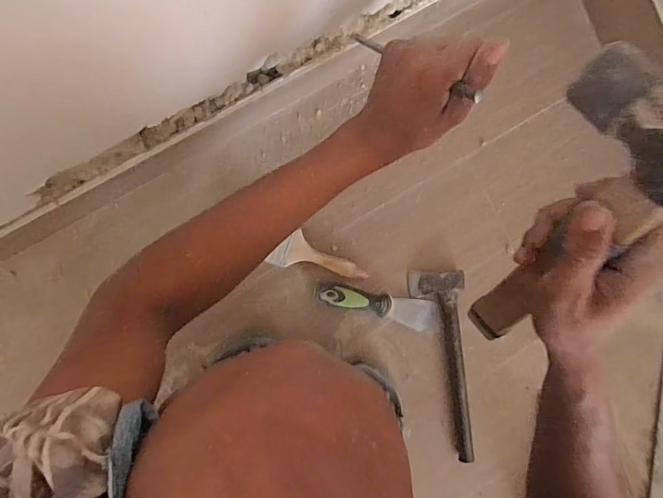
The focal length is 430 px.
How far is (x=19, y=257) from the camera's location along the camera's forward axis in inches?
20.99

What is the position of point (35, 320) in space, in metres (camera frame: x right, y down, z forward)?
(-0.388, 0.093, 0.566)

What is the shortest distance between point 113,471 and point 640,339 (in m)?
0.762

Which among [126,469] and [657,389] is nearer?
[126,469]

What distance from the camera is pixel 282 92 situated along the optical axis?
0.574m

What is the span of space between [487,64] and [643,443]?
70.4 cm

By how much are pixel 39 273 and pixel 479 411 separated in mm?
637

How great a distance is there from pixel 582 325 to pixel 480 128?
422 millimetres

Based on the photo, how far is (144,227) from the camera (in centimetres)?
58.5

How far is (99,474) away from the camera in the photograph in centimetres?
19.6

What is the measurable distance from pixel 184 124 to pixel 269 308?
0.259m

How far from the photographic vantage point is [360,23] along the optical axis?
49.0 cm

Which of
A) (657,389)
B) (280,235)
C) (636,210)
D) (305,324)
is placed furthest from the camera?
(657,389)

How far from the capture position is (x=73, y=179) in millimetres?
445

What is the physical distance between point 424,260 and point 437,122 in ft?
1.008

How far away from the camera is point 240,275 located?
0.382 m

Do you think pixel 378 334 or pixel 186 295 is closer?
pixel 186 295

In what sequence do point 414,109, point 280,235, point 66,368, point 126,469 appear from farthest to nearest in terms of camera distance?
point 280,235
point 414,109
point 66,368
point 126,469

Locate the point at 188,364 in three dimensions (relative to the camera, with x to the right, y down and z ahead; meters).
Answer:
(-0.186, 0.150, 0.559)

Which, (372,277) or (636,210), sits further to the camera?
(372,277)

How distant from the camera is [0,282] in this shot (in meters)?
0.538

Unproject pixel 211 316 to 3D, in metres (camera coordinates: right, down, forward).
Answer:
(-0.159, 0.090, 0.573)

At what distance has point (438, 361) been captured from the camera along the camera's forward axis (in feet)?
2.054
